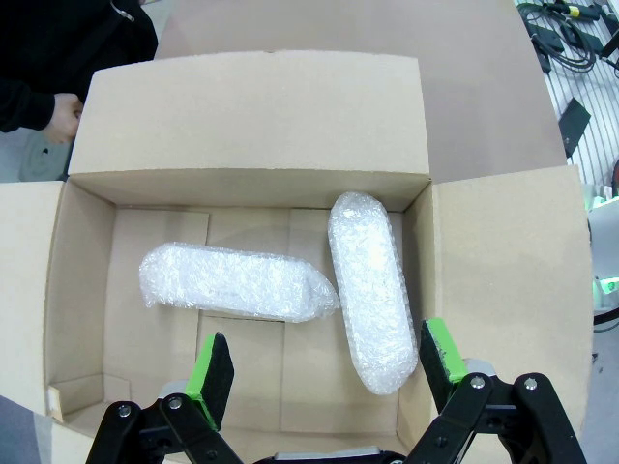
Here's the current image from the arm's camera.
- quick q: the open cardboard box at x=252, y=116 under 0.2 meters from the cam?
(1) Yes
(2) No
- (2) No
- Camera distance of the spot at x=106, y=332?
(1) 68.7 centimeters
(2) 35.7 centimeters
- (2) 35.7 centimeters
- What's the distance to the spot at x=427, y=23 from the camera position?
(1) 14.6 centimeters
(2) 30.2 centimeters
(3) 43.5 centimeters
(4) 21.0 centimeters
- (3) 43.5 centimeters
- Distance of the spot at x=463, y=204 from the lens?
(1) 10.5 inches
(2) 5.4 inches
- (1) 10.5 inches
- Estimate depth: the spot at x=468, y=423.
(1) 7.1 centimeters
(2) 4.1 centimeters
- (1) 7.1 centimeters
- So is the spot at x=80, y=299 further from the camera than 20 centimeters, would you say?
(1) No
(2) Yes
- (2) Yes
